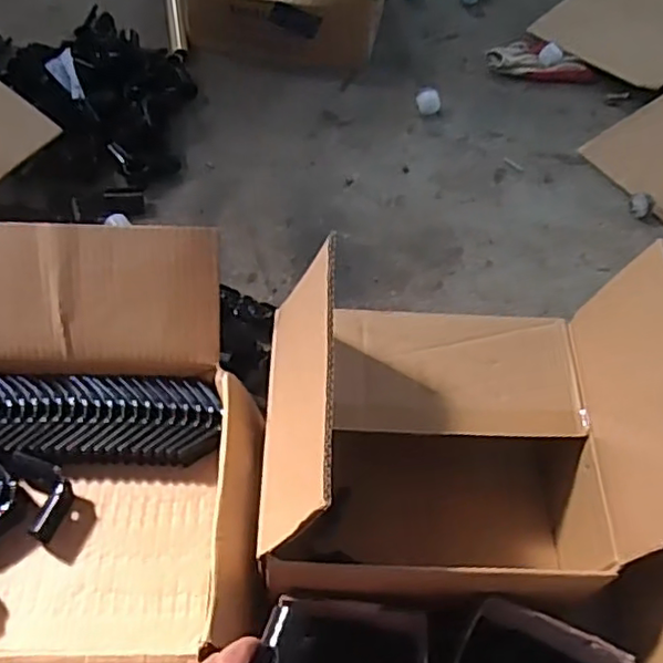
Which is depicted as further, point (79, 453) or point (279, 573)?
point (79, 453)

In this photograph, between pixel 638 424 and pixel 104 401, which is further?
pixel 104 401

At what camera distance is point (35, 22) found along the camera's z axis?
1.212 m

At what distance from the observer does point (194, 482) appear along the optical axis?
67.2cm

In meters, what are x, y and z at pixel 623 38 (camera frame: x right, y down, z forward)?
(0.490, -0.490, 1.211)

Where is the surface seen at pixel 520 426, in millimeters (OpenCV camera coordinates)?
(188, 96, 685)

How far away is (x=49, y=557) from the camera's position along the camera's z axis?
2.021ft

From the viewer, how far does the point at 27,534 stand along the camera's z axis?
0.624 m

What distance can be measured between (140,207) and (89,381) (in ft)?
1.174

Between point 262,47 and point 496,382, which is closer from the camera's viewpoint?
point 496,382

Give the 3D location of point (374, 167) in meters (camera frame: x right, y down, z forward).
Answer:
(0.064, -0.245, 1.064)

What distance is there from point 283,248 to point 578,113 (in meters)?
0.560

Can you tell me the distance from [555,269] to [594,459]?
0.383 m

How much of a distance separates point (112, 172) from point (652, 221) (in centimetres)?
78.7

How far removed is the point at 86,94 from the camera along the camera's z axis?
1.039m

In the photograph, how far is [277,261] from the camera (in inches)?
37.34

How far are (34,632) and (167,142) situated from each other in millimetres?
725

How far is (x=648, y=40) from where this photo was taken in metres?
1.200

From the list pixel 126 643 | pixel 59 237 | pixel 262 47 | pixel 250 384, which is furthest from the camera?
pixel 262 47

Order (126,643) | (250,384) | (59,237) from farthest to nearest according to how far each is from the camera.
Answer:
(250,384), (59,237), (126,643)

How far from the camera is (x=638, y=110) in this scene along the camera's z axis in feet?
3.808

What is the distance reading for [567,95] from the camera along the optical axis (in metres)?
1.181

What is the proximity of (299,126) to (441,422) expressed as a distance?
0.617 metres
